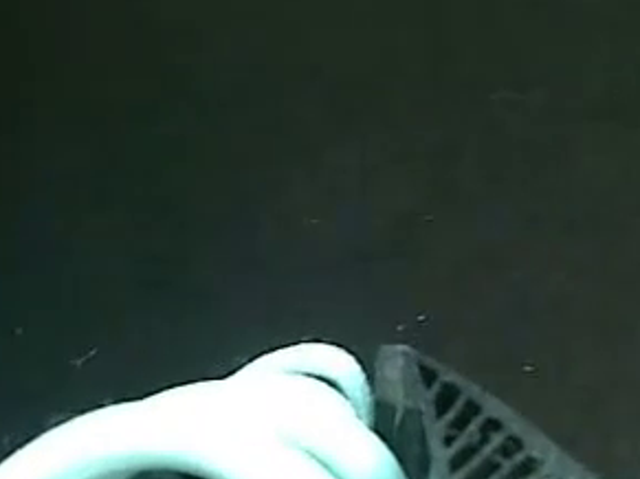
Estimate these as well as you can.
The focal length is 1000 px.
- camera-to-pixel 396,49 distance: 34.1cm
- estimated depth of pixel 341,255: 33.2cm
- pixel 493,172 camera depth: 32.9cm
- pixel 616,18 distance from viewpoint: 33.7cm
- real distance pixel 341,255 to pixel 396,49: 7.4cm
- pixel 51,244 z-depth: 34.7cm
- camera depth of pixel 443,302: 32.4cm
